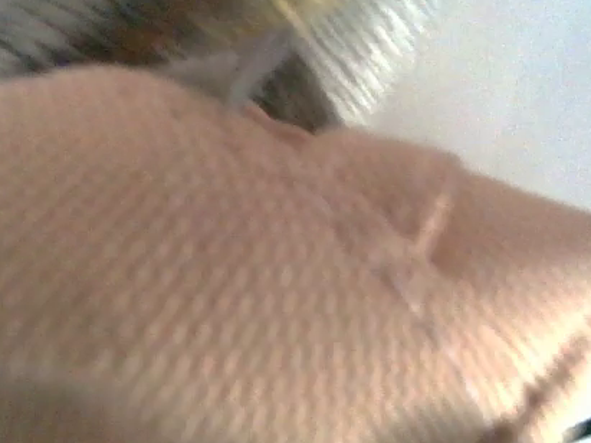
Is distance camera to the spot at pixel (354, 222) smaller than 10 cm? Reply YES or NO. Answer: YES
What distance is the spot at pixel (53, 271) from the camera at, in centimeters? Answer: 5.2 cm
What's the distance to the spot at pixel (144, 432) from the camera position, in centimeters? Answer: 5.1 cm
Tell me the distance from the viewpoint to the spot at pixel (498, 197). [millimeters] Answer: 72 mm
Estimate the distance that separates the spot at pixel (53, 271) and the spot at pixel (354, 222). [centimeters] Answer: 3.1 cm
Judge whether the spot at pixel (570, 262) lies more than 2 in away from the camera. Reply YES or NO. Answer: YES
